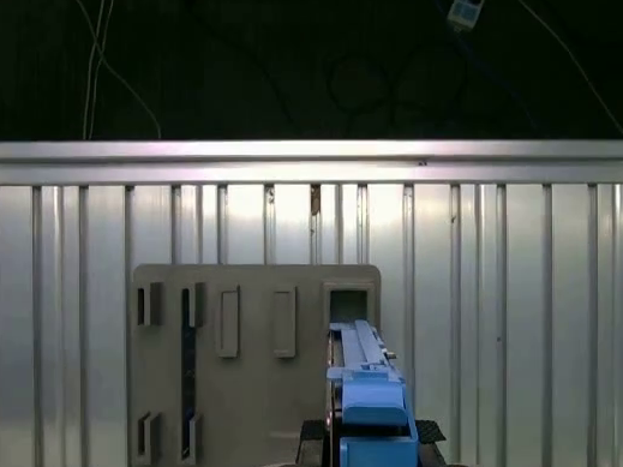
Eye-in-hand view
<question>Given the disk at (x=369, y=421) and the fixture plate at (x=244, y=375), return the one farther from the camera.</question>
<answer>fixture plate</answer>
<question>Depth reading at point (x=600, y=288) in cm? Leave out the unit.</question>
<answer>39.7</answer>
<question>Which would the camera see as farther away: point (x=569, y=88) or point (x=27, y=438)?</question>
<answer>point (x=569, y=88)</answer>
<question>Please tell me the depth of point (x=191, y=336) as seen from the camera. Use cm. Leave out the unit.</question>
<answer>39.2</answer>
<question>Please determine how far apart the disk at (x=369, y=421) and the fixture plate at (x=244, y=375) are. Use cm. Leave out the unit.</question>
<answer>29.0</answer>
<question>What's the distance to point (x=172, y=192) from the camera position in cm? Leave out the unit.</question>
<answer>41.8</answer>
